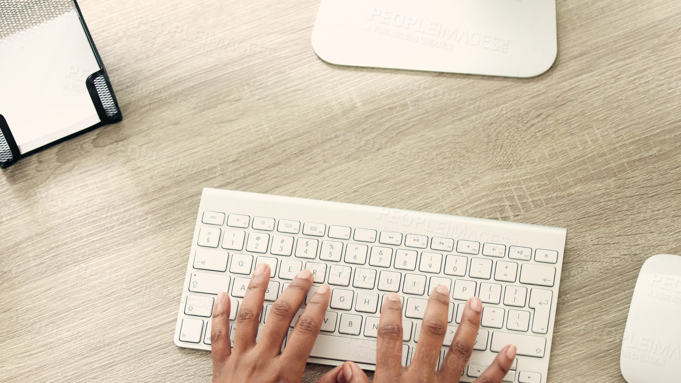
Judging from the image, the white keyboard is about 28.0 cm long.
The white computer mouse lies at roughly 66.9 cm from the camera.
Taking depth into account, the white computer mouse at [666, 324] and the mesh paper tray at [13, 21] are 54.6 cm apart.
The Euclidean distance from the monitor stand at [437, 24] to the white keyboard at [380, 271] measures 21.6 cm.
